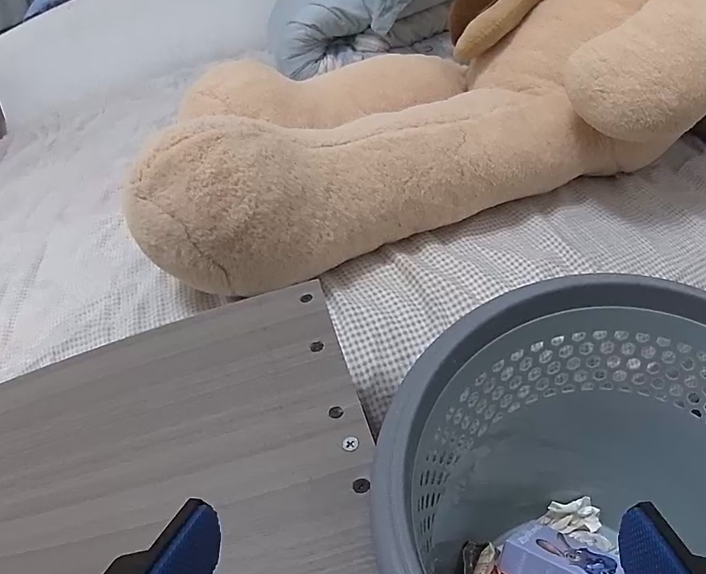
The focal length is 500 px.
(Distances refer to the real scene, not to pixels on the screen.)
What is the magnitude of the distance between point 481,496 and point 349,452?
0.494 feet

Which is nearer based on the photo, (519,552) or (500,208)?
(519,552)

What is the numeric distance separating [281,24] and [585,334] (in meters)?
1.04

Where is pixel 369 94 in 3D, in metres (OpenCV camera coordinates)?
(0.018, -0.285, 0.703)

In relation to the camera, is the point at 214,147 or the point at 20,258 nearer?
the point at 214,147

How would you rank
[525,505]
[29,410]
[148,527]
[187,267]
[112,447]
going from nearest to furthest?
[148,527]
[112,447]
[29,410]
[525,505]
[187,267]

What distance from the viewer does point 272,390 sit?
0.27m

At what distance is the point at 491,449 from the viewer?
31.1 centimetres

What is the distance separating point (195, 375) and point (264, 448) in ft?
0.24

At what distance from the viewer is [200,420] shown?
0.867ft

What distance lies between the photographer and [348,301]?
1.589ft

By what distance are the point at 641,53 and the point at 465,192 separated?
0.25m

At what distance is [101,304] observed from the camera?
1.756 ft

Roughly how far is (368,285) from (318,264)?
2.30 inches

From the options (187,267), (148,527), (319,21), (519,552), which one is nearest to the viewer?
(148,527)

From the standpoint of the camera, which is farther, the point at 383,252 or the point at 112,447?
the point at 383,252

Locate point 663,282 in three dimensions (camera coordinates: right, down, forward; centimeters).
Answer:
(18.4, -0.8, 25.9)

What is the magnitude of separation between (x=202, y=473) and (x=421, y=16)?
1023mm

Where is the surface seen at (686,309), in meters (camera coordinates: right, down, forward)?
(0.198, 0.007, 0.253)

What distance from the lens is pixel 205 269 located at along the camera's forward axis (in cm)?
42.5

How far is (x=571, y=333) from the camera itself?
28.2 centimetres

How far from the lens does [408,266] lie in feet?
1.68

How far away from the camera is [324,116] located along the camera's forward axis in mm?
679
